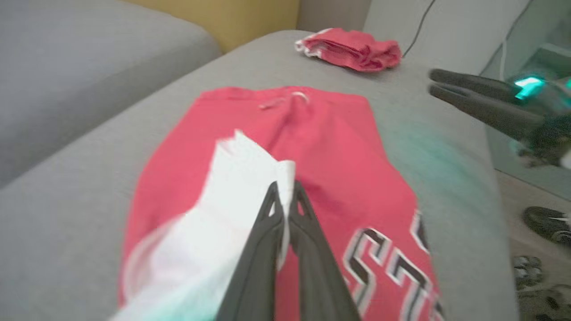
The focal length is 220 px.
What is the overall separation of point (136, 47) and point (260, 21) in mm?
354

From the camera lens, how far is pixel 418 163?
0.882ft

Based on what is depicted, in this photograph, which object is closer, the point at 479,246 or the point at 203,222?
the point at 203,222

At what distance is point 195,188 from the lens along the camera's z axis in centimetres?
18.5

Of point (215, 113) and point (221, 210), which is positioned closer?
point (221, 210)

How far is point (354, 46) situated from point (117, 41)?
0.48m

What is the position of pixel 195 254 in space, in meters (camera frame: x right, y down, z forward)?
(-0.060, 0.057, 0.144)

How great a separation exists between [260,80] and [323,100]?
11.1cm

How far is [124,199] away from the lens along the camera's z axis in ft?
0.59

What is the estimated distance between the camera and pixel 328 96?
0.31m

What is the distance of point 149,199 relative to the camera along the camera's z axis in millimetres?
177

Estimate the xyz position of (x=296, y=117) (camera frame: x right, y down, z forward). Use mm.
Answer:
(13, -60, 250)

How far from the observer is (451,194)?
0.815 ft

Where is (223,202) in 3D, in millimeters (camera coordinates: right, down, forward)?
(-48, 25, 169)

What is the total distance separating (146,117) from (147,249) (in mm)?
178

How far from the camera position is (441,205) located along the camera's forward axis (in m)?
0.23

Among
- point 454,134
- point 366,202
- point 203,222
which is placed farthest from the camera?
point 454,134

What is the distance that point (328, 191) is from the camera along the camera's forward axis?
0.632 ft

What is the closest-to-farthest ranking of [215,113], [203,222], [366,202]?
[203,222] → [366,202] → [215,113]

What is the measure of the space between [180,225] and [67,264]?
0.08 metres

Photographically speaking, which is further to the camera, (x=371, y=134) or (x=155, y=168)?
(x=371, y=134)

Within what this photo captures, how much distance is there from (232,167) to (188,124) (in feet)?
0.31

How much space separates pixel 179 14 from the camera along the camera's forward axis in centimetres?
60.5
